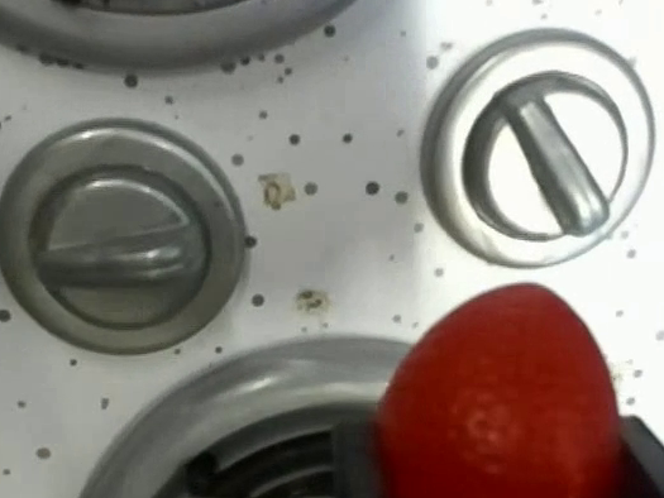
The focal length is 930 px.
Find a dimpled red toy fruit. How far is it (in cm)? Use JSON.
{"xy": [498, 406], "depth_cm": 15.1}
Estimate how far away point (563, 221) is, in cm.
21.0
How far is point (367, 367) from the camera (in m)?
0.23
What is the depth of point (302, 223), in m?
0.22
